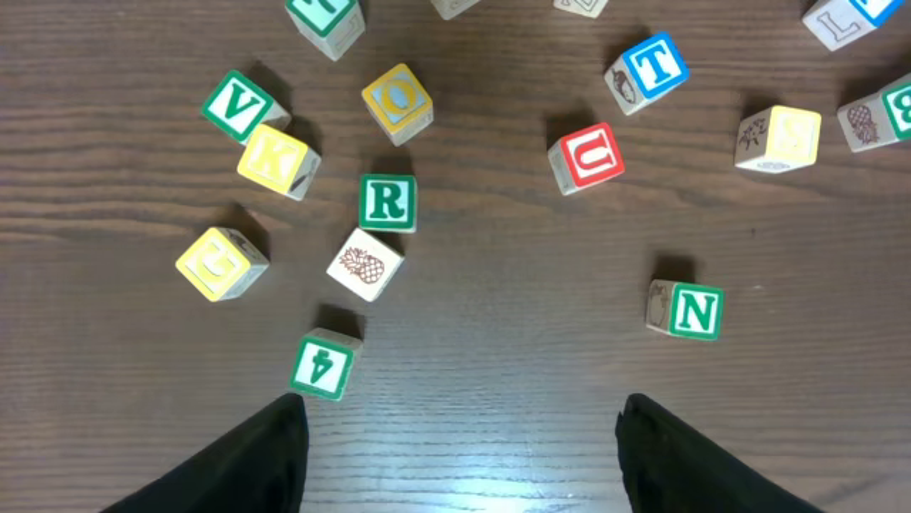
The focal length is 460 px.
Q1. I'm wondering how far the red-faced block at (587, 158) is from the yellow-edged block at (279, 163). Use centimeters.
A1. Just about 16.9 centimeters.

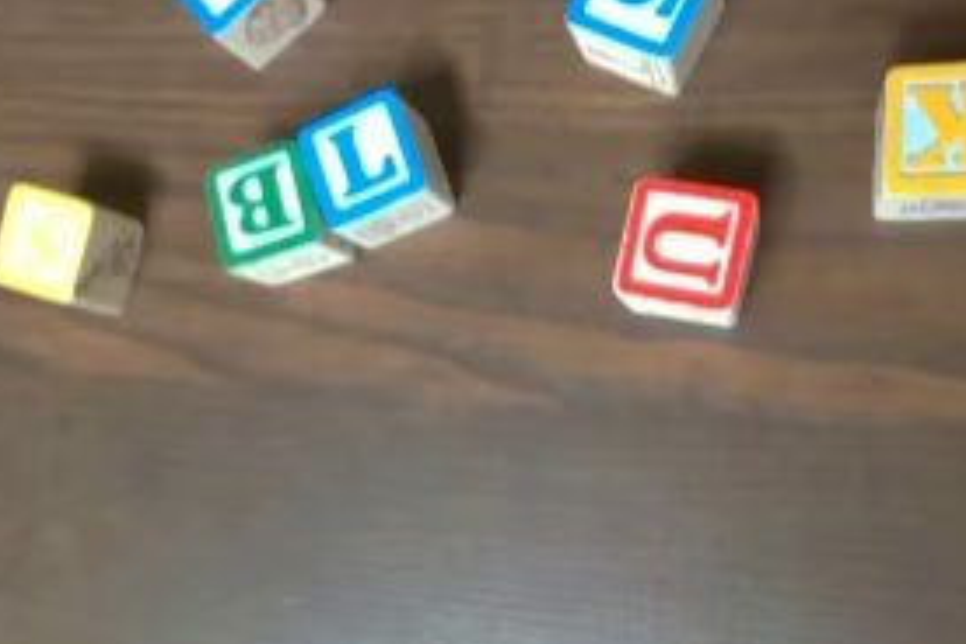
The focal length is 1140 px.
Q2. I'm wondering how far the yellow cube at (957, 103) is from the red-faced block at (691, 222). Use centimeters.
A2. Just about 6.4 centimeters.

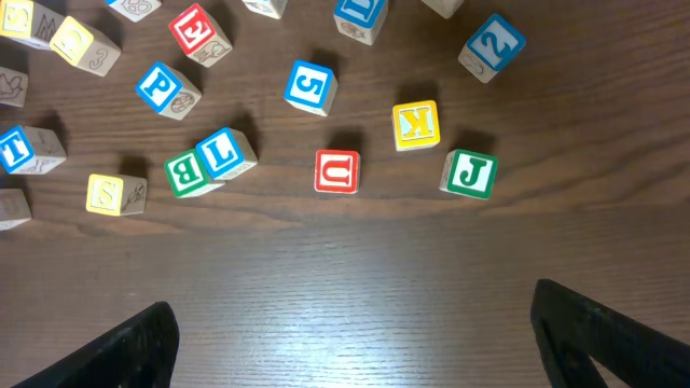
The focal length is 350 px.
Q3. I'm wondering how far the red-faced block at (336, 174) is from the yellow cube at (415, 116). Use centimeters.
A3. Just about 6.8 centimeters.

